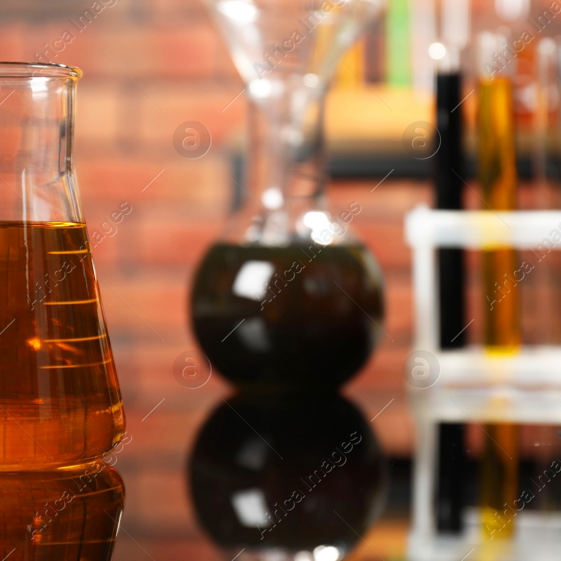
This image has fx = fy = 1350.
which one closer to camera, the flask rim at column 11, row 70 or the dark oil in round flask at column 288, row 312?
the flask rim
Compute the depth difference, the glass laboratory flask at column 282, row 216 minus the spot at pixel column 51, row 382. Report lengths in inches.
roughly 6.7 inches
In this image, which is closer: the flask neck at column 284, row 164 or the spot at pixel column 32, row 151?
the spot at pixel column 32, row 151
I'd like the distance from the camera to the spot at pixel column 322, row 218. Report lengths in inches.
roughly 23.6 inches
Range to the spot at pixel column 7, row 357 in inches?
roughly 16.8 inches
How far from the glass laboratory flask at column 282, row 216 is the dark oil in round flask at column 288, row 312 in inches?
roughly 1.9 inches
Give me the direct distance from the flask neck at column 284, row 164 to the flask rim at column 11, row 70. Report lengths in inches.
roughly 7.4 inches
